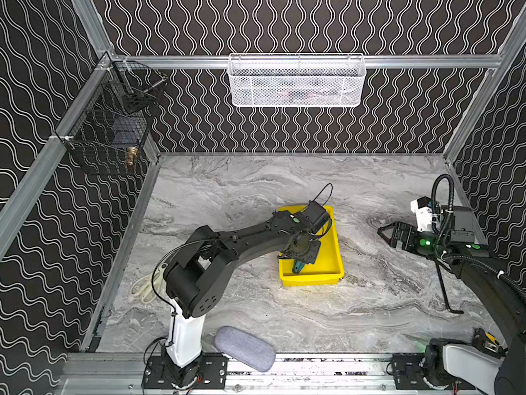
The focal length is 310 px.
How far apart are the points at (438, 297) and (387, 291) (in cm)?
14.2
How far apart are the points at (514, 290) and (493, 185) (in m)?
0.605
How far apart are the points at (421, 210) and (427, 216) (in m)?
0.018
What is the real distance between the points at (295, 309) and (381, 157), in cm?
69.1
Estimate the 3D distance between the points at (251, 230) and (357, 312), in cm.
45.5
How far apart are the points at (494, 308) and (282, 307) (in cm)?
51.6
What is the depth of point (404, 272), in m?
0.926
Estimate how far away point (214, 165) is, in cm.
119.6
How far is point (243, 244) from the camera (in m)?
0.546
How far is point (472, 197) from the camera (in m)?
1.134
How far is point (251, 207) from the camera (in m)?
1.079
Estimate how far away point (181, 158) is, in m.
1.225
